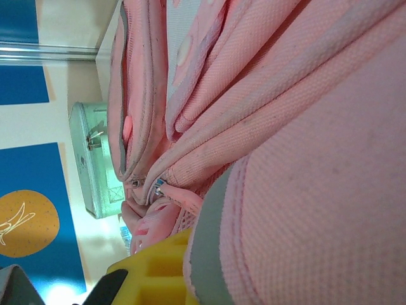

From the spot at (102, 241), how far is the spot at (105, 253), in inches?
roughly 1.4 inches
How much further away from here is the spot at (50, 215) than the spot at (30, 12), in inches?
By about 5.3 inches.
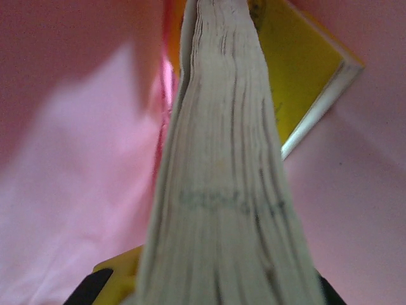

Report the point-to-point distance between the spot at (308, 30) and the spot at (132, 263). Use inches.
Around 4.9 inches.
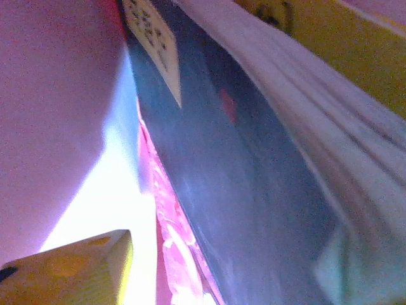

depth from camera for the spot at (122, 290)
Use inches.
I'd say 3.3 inches.
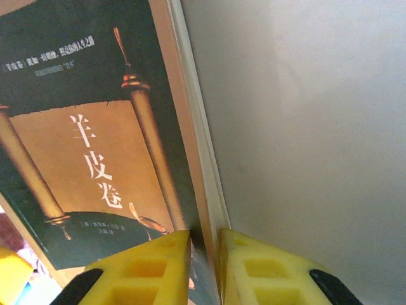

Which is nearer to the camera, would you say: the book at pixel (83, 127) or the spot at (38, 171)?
It looks like the book at pixel (83, 127) is nearer.
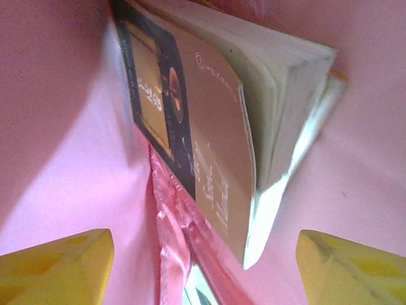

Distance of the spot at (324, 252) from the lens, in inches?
Estimated at 2.9 inches.
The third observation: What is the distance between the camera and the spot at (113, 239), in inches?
Depth: 3.2 inches.
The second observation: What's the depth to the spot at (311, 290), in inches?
Depth: 2.2 inches.
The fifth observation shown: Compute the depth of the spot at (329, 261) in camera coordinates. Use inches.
Maybe 2.8 inches.
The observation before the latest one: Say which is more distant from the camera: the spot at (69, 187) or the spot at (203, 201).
The spot at (69, 187) is further away.
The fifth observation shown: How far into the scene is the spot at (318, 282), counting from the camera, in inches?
It's roughly 3.1 inches from the lens.
